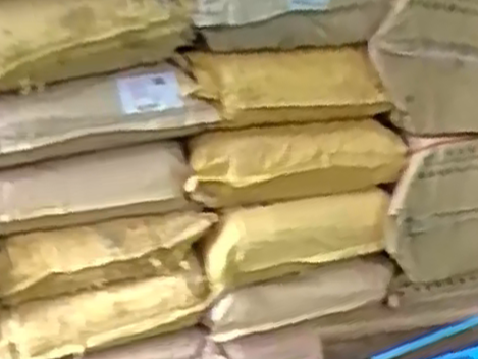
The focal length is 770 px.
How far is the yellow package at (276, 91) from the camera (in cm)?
142.2
